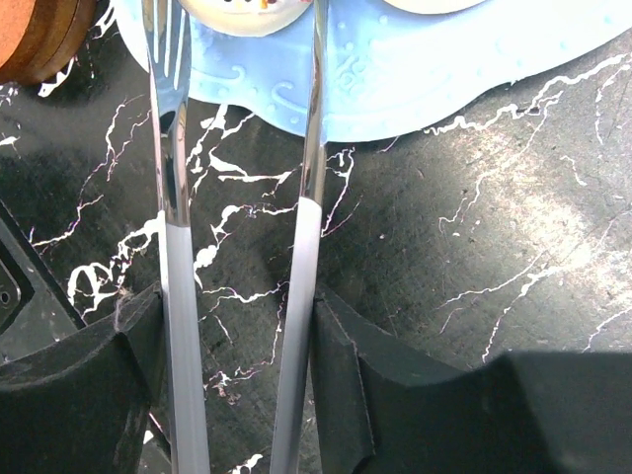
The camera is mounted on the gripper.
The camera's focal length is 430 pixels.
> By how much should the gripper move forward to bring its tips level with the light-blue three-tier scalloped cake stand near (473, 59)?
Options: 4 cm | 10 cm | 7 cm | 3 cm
7 cm
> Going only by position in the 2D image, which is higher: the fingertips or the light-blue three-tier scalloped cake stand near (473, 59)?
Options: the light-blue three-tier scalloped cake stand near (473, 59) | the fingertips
the light-blue three-tier scalloped cake stand near (473, 59)
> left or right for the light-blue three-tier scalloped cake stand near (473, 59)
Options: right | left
right
